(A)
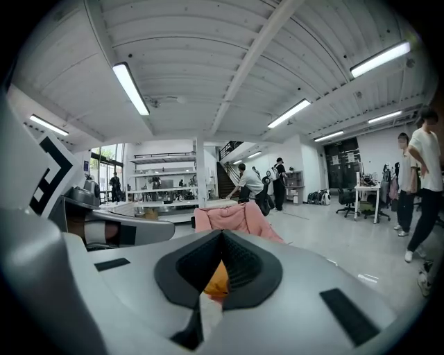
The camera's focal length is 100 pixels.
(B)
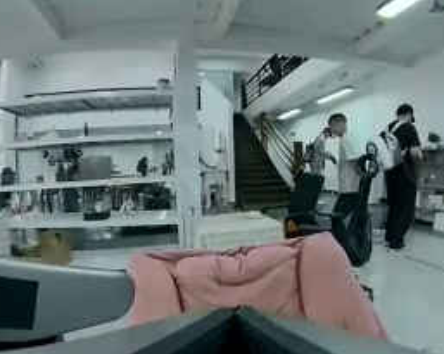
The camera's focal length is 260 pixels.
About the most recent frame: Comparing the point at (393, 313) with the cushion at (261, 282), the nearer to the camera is the cushion at (261, 282).
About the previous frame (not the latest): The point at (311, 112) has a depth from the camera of 2.1 metres.
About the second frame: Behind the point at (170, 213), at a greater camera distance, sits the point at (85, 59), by 1.5 metres.
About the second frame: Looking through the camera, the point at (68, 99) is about 2.3 metres away.
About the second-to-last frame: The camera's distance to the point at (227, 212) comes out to 0.9 metres.
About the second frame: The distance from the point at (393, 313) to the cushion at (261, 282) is 1.5 metres.
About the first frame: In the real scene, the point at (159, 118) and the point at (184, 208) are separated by 2.8 metres, point to point.
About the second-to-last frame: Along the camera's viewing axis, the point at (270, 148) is 4.7 metres out.
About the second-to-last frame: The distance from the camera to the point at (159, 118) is 2.3 metres.
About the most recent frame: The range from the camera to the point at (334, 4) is 2.4 metres.
